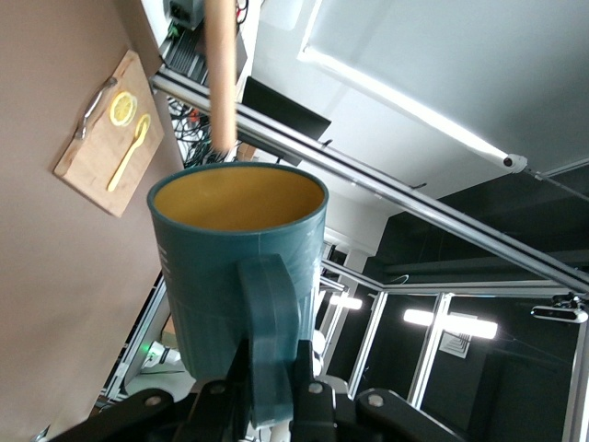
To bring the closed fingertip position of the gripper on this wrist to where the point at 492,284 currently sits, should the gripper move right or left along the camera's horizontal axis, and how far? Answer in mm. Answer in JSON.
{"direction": "right", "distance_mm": 725}

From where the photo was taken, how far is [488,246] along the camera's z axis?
883mm

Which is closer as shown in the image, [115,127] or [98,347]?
[115,127]

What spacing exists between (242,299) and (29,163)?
1.581ft

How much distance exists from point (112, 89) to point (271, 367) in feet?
1.964

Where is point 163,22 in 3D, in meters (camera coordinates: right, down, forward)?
(-0.254, -0.383, 0.670)

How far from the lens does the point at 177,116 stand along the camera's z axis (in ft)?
3.203

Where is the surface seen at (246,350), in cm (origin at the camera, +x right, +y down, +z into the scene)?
(-2.1, 5.2, 14.8)

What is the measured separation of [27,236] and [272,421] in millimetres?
573

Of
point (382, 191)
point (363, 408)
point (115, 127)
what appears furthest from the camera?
point (382, 191)

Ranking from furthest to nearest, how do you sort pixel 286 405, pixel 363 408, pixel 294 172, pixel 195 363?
pixel 294 172
pixel 195 363
pixel 286 405
pixel 363 408

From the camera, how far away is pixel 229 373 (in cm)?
13.0

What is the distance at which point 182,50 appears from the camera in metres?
0.762

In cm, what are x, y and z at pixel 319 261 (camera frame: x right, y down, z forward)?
(1.0, 1.7, 16.0)

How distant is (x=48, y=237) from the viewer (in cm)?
60.0

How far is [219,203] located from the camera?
190 mm

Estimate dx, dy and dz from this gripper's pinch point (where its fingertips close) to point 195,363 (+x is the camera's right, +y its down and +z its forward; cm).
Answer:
(-3.8, 0.3, 0.3)

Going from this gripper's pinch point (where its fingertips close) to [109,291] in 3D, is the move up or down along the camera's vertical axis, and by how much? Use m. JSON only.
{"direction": "down", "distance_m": 0.145}

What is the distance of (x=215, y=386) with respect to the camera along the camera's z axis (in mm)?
117

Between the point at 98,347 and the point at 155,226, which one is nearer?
the point at 155,226

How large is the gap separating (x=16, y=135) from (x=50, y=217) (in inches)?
7.52

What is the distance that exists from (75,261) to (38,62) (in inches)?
18.39

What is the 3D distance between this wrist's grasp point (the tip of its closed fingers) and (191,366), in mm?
42

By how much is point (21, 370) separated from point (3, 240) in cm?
40.6

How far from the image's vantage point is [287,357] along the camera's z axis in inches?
4.98

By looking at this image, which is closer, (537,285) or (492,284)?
(537,285)

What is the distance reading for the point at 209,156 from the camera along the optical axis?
155.5 cm
